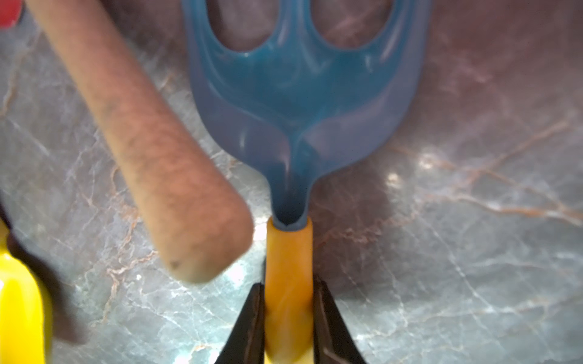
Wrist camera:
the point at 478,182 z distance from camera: 3 inches
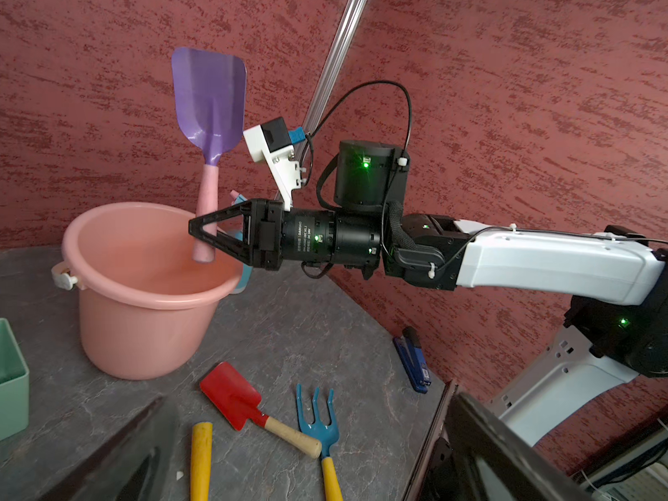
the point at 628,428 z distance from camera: 24 inches
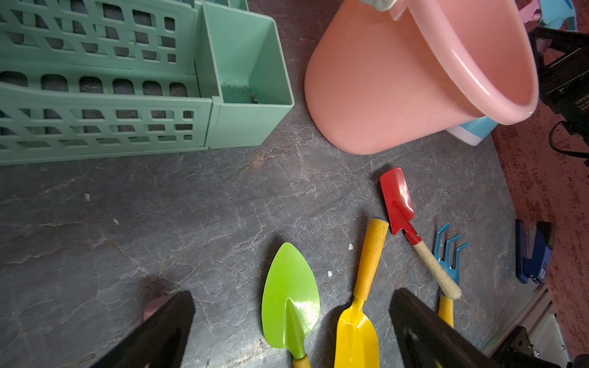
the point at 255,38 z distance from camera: 8 inches
